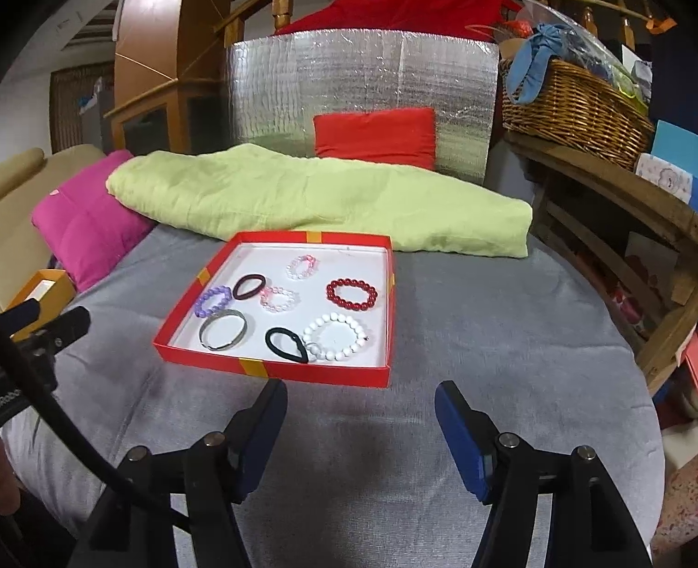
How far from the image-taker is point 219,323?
323 millimetres

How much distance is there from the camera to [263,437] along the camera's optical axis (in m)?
0.082

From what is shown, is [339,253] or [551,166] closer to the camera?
[339,253]

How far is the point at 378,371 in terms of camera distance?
9.38 inches

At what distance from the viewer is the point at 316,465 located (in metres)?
0.190

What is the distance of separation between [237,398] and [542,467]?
25.3 cm

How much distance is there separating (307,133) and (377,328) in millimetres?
905

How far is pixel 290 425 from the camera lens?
0.721 feet

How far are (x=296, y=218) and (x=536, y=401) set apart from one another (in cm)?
44.3

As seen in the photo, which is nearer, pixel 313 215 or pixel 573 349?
pixel 573 349

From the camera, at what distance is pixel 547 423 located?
20.5 cm

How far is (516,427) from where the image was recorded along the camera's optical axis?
0.207 metres

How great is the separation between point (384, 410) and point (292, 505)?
0.117m

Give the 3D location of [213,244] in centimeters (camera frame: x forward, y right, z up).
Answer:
(49.6, -25.8, 7.8)

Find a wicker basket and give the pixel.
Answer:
(571, 103)

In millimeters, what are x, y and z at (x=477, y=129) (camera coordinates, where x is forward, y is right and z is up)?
(802, 434, 544)

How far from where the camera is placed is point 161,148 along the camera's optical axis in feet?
2.655

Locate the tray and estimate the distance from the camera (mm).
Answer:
(307, 373), 248 mm

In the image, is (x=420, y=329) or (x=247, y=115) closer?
(x=420, y=329)
